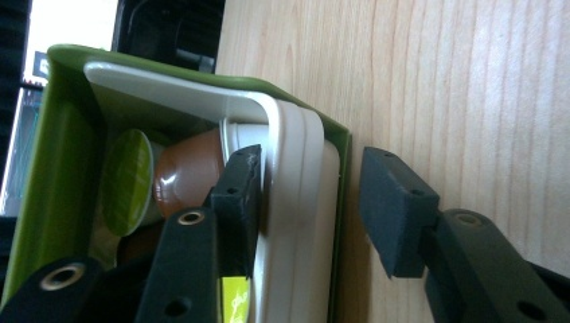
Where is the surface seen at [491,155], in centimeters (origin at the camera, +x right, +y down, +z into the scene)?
(6.8, -0.2, 9.5)

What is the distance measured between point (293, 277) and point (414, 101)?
0.289 feet

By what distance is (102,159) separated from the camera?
0.496 feet

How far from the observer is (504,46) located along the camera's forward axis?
9.6cm

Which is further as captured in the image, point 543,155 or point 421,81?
point 421,81

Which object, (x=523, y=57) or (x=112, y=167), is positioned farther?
(x=112, y=167)

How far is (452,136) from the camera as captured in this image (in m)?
0.107

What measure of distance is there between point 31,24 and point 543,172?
1713 millimetres

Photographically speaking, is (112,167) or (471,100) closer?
(471,100)

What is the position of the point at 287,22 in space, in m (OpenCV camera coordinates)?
(0.002, -0.120, 0.250)

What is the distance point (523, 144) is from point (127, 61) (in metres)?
0.128

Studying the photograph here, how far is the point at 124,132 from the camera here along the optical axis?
0.151m

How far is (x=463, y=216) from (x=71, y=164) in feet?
0.435

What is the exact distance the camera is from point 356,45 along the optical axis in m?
0.163

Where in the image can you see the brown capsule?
[191, 172]

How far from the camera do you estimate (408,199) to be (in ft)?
0.229

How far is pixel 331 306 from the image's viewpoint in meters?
0.149

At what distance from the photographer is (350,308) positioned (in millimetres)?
142
